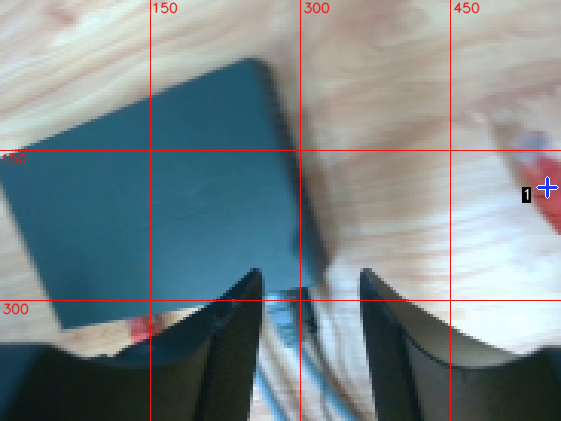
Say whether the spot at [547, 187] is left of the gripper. No
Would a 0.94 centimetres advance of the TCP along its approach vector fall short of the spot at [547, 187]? Yes
